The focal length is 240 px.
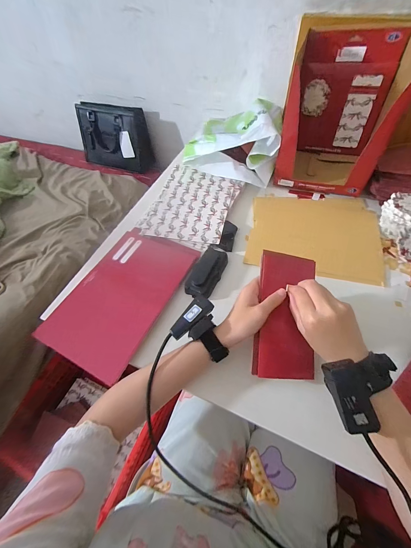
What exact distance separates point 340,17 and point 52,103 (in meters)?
1.048

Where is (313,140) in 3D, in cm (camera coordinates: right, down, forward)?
(29.6, -36.4, 64.5)

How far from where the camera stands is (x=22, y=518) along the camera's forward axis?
20.0cm

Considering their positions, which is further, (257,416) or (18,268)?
(18,268)

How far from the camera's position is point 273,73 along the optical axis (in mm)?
643

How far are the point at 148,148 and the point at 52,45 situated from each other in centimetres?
45.0

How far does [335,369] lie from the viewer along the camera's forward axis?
24.7 centimetres

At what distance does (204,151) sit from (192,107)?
363 millimetres

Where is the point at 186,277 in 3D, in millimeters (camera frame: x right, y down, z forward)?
(-37, 7, 450)

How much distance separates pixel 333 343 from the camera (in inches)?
10.90

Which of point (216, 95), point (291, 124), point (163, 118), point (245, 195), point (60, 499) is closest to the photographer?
point (60, 499)

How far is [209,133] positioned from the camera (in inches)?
24.80

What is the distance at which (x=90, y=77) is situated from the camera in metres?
0.835

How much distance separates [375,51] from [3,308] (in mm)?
1023

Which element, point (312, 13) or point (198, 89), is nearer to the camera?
point (312, 13)

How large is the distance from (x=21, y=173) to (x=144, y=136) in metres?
0.515

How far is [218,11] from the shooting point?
22.82 inches

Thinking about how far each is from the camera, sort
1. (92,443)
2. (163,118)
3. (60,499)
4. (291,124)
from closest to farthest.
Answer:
(60,499), (92,443), (291,124), (163,118)

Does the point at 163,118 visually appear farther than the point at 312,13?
Yes

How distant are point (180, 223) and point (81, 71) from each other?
2.600 feet

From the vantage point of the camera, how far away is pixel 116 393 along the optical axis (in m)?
0.325

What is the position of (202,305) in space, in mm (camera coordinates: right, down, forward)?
(-4, 45, 333)

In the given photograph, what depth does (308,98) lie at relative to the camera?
0.585 m
